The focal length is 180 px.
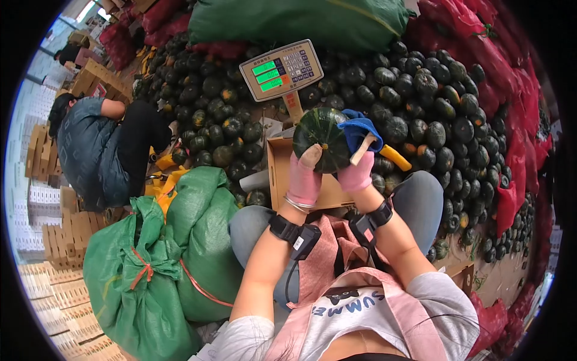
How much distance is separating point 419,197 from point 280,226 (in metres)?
0.342

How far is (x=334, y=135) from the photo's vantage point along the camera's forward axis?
0.255m

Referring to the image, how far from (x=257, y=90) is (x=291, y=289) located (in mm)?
552

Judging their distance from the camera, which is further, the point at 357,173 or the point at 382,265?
the point at 382,265

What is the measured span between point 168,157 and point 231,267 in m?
0.711

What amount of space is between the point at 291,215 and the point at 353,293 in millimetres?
182

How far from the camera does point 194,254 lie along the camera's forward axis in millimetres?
481

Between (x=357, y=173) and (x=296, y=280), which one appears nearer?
(x=357, y=173)

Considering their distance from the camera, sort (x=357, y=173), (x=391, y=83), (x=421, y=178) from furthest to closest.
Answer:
(x=391, y=83) > (x=421, y=178) > (x=357, y=173)

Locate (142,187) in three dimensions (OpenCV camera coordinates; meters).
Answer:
(-0.717, 0.025, 0.723)

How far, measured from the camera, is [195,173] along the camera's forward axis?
0.618 m

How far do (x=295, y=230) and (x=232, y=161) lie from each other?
1.817ft

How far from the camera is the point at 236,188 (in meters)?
0.825

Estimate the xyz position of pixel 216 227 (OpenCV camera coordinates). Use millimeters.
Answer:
(-216, 142, 546)

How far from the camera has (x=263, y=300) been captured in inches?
10.58

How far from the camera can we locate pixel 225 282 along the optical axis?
19.41 inches

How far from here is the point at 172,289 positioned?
419 millimetres

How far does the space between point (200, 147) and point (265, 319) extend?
0.738m

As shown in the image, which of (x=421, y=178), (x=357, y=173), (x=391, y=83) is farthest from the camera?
(x=391, y=83)

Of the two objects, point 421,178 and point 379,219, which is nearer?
point 379,219

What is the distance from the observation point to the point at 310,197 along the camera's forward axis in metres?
0.311

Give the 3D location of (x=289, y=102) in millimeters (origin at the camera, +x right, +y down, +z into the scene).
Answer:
(18, -310, 666)

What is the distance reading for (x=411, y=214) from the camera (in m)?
0.366
